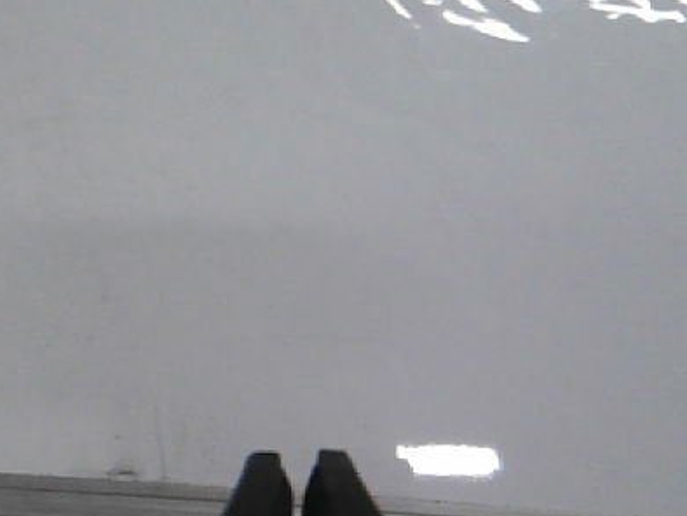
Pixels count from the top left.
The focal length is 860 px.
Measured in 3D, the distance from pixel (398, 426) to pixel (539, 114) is 7.1 centimetres.
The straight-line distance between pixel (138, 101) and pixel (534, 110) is 8.2 centimetres.
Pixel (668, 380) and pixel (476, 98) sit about 6.7 centimetres from each other.
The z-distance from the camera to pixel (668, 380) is 17.1 centimetres.
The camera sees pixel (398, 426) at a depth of 16.6 centimetres.
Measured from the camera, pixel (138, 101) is 17.6 centimetres away.
